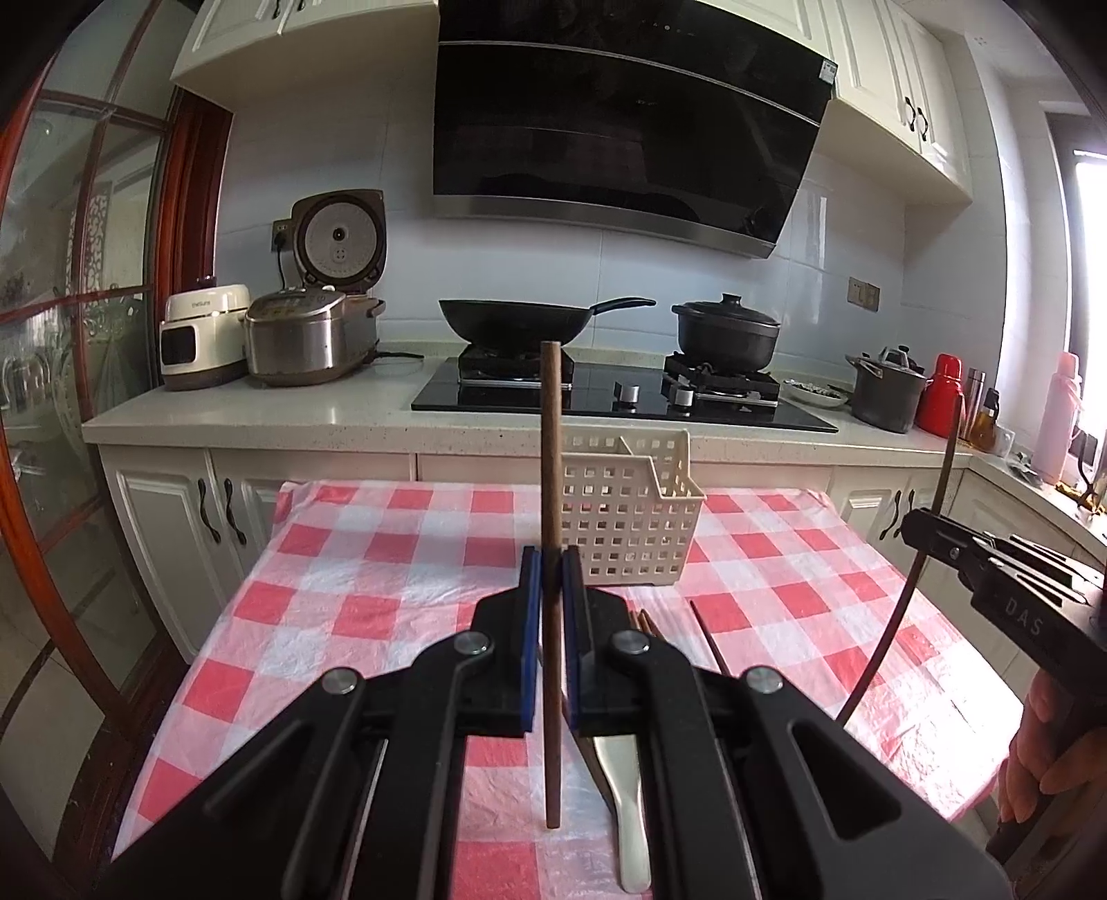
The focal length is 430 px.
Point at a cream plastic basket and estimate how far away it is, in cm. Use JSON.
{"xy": [634, 527], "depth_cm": 39.6}
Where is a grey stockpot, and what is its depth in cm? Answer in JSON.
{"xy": [890, 395], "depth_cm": 78.2}
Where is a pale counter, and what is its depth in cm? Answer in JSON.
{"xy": [277, 416], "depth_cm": 56.8}
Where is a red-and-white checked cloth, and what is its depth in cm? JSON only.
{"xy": [388, 554], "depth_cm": 44.0}
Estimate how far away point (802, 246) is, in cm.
107.7
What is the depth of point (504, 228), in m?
1.00
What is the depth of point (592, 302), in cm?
109.6
